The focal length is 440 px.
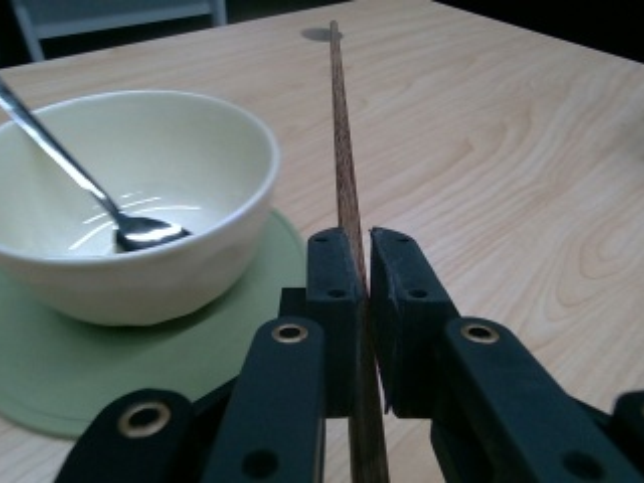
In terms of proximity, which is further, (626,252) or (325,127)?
(325,127)

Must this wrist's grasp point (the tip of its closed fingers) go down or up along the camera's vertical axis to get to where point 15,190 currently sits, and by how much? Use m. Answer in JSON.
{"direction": "up", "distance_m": 0.028}

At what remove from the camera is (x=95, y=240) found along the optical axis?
0.686 ft

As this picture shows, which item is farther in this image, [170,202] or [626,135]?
[626,135]

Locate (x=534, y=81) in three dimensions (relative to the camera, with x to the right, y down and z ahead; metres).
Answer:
(0.217, -0.164, 0.448)

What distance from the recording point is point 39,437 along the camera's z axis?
155mm

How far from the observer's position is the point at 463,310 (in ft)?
0.707

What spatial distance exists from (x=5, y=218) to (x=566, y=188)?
0.326 m

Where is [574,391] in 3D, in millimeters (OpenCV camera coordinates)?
(108, 64, 188)

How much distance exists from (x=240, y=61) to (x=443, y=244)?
29.7 centimetres

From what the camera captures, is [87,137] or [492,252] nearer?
[87,137]

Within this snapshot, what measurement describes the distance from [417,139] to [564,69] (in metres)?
0.266

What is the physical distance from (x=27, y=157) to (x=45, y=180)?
0.012 m

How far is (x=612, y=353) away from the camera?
204 mm

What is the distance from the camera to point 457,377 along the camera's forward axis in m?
0.066

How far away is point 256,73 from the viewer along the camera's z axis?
1.347 ft

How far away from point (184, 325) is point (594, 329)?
0.195m

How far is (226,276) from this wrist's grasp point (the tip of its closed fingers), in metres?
0.075

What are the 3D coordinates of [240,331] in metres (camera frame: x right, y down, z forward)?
(-0.036, 0.039, 0.191)

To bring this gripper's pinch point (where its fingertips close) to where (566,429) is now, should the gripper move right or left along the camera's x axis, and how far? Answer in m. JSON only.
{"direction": "right", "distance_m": 0.021}

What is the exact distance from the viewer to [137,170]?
222mm

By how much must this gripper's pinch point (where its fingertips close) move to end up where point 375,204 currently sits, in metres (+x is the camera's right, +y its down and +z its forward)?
(0.025, -0.030, 0.160)

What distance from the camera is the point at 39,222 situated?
0.628 feet

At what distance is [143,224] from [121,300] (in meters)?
0.056

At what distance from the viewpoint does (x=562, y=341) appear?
0.207 metres

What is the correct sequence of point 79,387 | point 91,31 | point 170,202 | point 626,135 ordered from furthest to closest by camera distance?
point 91,31
point 626,135
point 170,202
point 79,387

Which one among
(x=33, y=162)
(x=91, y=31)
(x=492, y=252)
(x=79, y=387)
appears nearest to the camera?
(x=79, y=387)
